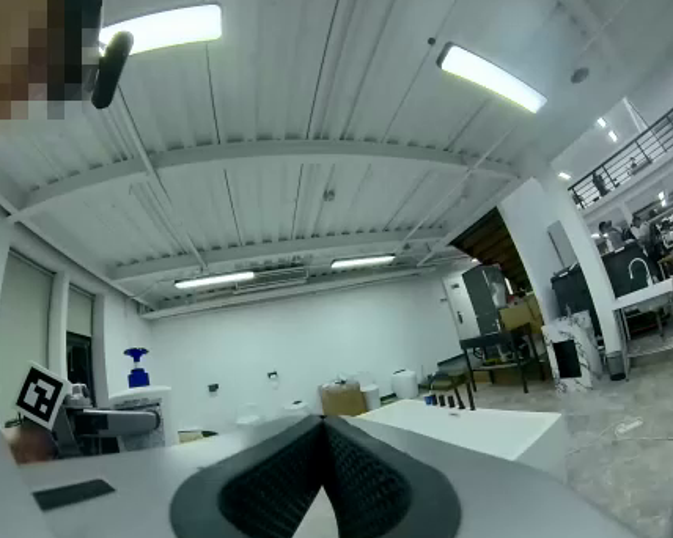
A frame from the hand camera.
(1) Checking: how far is the bathtub seen at (472,430) from my camera right now?
A: 1.9 feet
B: 6.3 feet
C: 3.4 feet
Solution: C: 3.4 feet
(2) What is the depth value of the surface at (529,154)?
A: 8.6 feet
B: 3.7 feet
C: 5.6 feet
Solution: A: 8.6 feet
(3) Need depth of the surface at (114,266) from the camera.
A: 8.8 feet
B: 4.8 feet
Solution: A: 8.8 feet
